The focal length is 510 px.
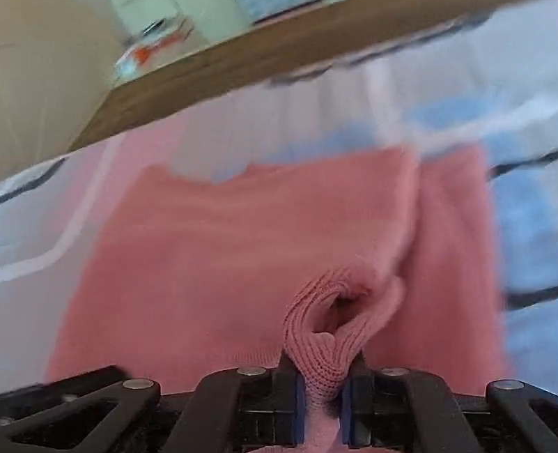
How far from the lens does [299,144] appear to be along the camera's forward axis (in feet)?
1.40

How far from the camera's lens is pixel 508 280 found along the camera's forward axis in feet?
0.81

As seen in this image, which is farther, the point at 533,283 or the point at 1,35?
the point at 1,35

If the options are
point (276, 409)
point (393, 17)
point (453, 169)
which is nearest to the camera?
point (276, 409)

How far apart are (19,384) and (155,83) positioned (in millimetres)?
1806

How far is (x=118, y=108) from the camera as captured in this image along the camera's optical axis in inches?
77.65

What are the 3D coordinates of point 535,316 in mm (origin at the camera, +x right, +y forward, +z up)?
(123, 225, -44)

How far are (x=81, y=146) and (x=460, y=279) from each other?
5.980 feet

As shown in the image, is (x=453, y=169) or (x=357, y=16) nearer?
(x=453, y=169)

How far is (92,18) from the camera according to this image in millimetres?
2196

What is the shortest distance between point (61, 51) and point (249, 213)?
1.97 metres

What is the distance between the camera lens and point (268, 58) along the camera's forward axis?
1.69m

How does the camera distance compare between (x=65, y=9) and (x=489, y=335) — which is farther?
(x=65, y=9)

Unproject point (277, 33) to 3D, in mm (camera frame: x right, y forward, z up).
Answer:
(-13, 1849, 726)

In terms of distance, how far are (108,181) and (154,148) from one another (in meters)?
0.06

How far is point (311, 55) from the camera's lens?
5.110ft

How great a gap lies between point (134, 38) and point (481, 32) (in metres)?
2.35

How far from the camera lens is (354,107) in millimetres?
431

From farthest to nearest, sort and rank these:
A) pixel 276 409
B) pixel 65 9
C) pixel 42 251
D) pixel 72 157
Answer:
1. pixel 65 9
2. pixel 72 157
3. pixel 42 251
4. pixel 276 409

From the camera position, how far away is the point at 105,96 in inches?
84.63

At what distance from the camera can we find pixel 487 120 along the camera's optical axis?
0.34 meters

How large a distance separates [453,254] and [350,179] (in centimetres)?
9.1

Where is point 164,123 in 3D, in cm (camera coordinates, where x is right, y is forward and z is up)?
(-13.7, 59.5, 12.2)
